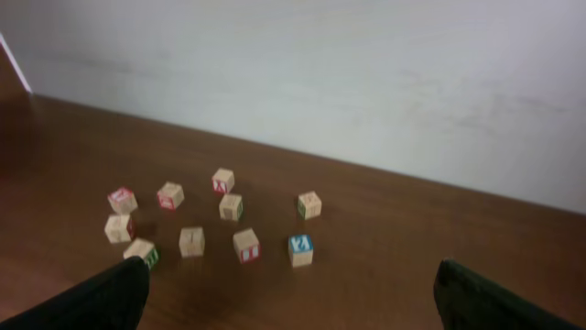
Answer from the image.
Q1. In camera-relative terms, what left/right, up/down and forward/back movement carries the red-faced cube at (121, 198) to the position of the block at (247, 246)?
A1. 0.222 m to the right; 0.060 m down; 0.069 m back

Q2. Is the block at (247, 246) narrow enough to fit between fingers that open to 0.02 m? (Y/N)
A2. N

